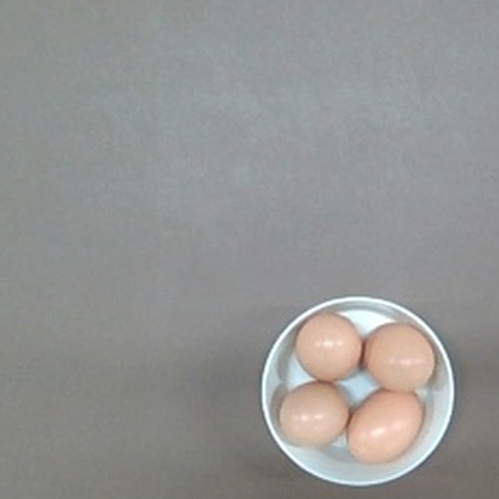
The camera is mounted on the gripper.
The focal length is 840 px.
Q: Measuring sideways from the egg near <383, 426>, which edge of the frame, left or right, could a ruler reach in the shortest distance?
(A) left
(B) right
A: B
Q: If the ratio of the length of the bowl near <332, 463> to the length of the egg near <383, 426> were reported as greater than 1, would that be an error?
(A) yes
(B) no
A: B
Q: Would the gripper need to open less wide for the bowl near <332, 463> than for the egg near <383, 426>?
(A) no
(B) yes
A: A
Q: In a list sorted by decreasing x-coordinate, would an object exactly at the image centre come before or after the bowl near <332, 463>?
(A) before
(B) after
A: B
